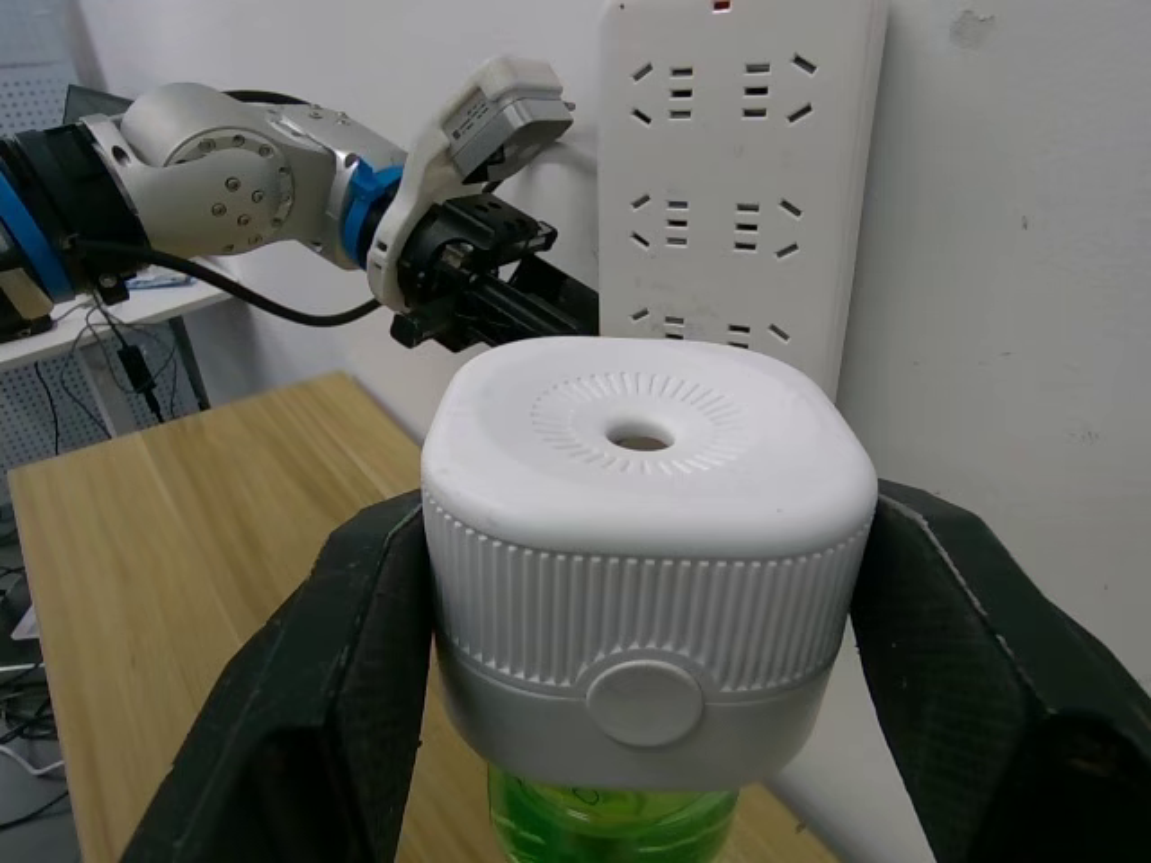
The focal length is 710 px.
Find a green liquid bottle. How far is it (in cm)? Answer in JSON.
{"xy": [545, 826], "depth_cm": 9.4}
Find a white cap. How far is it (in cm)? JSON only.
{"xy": [650, 507], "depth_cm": 7.1}
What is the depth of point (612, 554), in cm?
7.0
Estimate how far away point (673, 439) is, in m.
0.09
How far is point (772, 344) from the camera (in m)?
0.25
